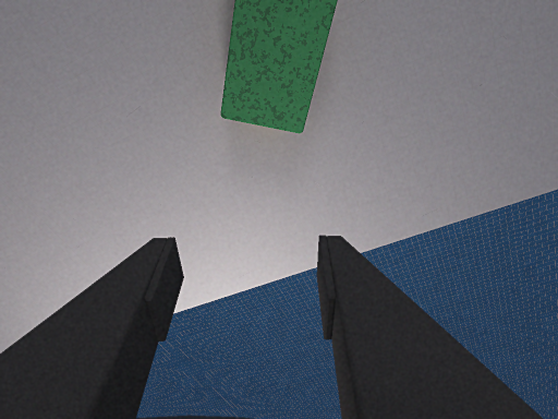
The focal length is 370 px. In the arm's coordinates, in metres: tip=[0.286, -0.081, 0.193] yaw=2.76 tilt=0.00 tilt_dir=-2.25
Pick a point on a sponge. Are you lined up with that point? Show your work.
Sponge: at (275, 61)
Where the gripper would land: (267, 67)
Offset right in the image: about 0.006 m
Offset up in the image: about 0.004 m
Image right, in the arm's axes = (cos(yaw), sin(yaw)) = (cos(2.76), sin(2.76)) = (-0.928, 0.372)
Image up, in the arm's axes = (-sin(yaw), cos(yaw)) = (-0.372, -0.928)
Move = offset right * image right + offset up * image up = 0.006 * (-0.928, 0.372) + 0.004 * (-0.372, -0.928) = (-0.007, -0.001) m
Target = tip + move = (0.286, -0.081) + (-0.007, -0.001) = (0.279, -0.082) m
Length of the move = sqrt((-0.007)^2 + (-0.001)^2) = 0.007 m
Lined up (within 0.02 m)? 0.007 < 0.02, so yes
